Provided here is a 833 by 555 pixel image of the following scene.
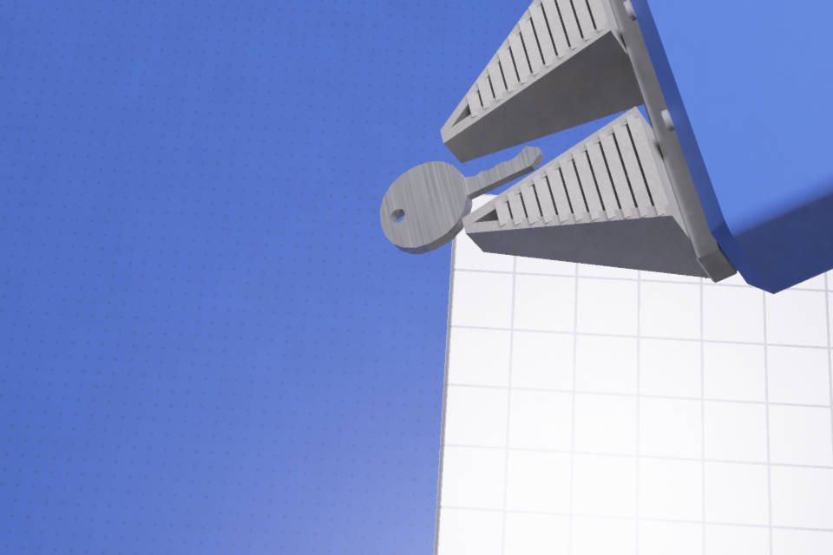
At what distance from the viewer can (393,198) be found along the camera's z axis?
16.87 inches

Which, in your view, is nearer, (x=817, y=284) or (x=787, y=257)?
(x=787, y=257)

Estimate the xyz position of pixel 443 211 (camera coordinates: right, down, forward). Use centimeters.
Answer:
(0.7, -1.6, 41.9)

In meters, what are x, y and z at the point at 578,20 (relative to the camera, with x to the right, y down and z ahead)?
(0.038, -0.061, 0.414)

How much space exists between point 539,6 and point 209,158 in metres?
1.183

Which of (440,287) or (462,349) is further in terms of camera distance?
(440,287)

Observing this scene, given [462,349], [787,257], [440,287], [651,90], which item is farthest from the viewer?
[440,287]

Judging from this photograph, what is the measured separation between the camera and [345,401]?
1.480 m

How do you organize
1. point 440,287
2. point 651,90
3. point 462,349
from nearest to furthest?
point 651,90 → point 462,349 → point 440,287

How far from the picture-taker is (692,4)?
0.392 m

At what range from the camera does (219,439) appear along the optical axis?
1.465m

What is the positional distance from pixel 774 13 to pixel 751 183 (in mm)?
42

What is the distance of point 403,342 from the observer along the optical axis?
1504mm

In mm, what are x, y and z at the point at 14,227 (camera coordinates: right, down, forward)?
(-357, -44, 1551)

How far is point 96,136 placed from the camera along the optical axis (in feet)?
5.224

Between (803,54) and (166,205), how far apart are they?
4.030ft

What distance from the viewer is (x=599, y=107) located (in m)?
0.424

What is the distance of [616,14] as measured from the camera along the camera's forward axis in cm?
41.6

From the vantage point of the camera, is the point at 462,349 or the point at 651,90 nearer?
the point at 651,90

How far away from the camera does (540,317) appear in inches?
29.70

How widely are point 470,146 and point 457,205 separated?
0.059 ft

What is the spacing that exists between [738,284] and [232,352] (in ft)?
2.619

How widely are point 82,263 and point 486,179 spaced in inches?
45.68
